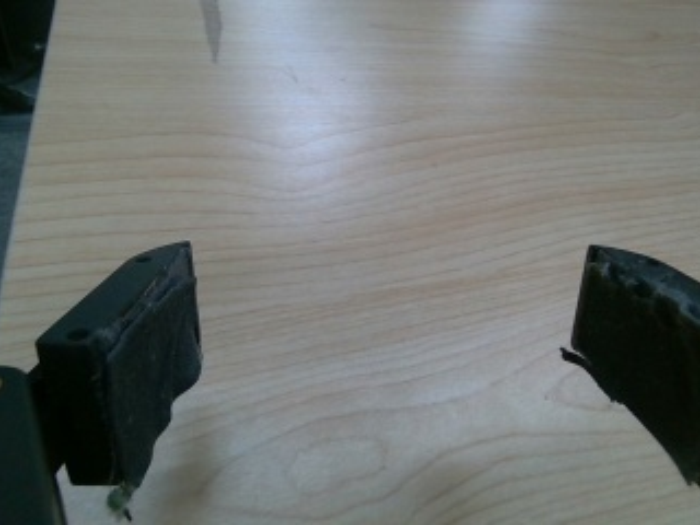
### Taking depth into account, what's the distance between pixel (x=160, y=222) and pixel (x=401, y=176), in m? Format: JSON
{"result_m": 0.088}

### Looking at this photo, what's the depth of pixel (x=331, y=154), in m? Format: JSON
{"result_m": 0.187}

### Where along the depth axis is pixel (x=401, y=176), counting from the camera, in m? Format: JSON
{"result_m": 0.181}

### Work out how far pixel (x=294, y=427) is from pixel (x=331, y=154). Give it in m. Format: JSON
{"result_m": 0.108}

